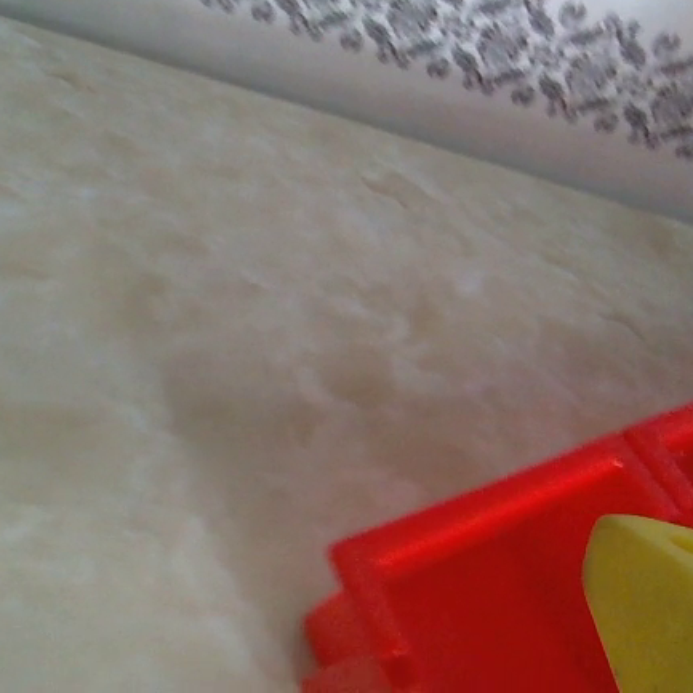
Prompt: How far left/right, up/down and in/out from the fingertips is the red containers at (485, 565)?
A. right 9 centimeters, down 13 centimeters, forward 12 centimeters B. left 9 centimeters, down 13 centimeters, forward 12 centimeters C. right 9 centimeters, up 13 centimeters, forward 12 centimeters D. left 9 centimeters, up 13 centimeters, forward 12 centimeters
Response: A.

